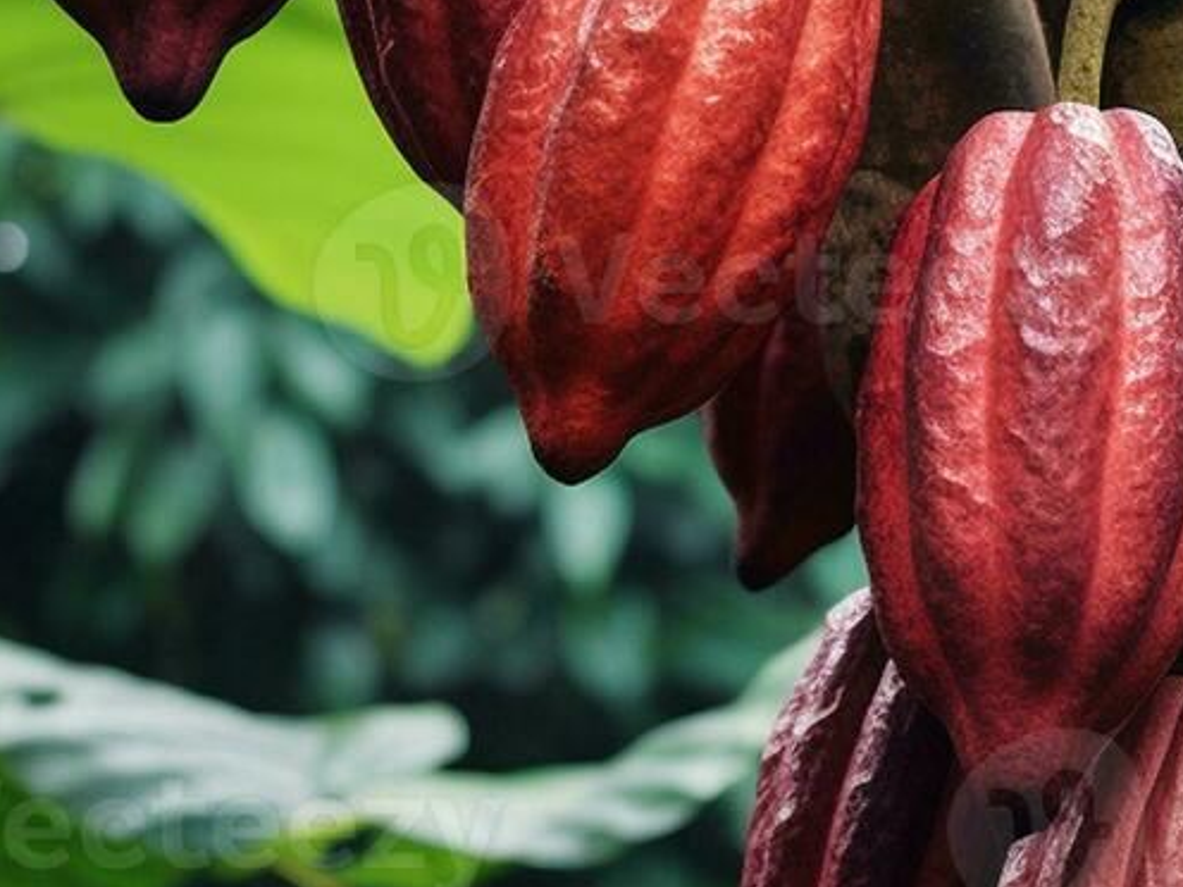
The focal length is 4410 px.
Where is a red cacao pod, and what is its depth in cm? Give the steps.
Pixel: (1048, 435)
Edges: (1019, 792), (1076, 106)
Size in the image = sqrt((1076 - 1019)^2 + (792 - 106)^2) = 688 px
Physical size: about 16.0 cm
Depth = focal length * physical size / size in the image = 4410 * 16.0 / 688 = 102.6 cm
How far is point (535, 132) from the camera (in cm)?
102.3
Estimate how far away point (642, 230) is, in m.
1.021
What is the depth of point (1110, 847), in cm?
102.7
